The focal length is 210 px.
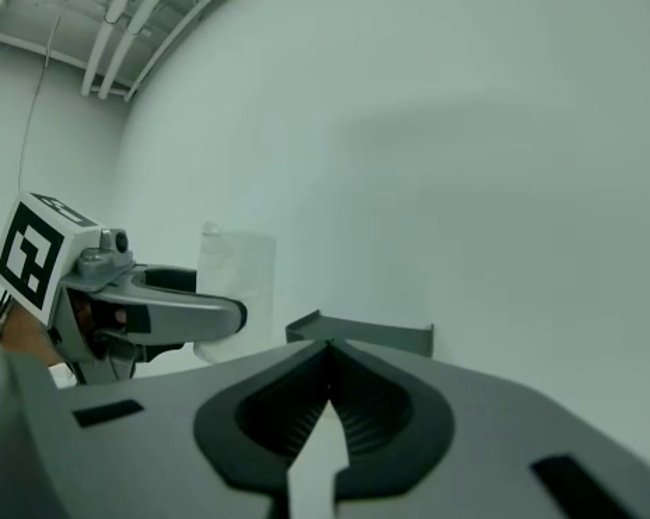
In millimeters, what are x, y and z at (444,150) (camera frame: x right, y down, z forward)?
(163, -145, 239)

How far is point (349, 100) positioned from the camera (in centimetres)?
29.9

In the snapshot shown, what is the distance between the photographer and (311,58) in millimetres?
330

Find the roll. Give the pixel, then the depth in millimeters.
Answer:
(234, 262), 140 millimeters

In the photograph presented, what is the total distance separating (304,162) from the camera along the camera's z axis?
0.342 metres

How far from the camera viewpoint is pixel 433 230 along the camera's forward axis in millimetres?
254

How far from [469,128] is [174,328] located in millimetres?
380

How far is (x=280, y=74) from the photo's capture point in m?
0.368

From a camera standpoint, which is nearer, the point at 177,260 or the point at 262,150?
the point at 262,150

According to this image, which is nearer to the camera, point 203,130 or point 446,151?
point 446,151

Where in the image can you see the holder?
(360,332)

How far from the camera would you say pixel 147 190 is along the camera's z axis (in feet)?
2.349

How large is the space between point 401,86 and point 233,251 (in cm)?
34.4

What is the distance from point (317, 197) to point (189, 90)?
790 mm

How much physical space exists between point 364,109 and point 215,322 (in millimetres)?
351

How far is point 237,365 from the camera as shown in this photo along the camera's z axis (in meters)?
0.077

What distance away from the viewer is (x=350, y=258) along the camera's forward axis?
309mm

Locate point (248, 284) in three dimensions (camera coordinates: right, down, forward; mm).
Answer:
(-53, 18, 142)

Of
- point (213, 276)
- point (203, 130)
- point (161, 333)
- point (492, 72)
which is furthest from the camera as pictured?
point (203, 130)
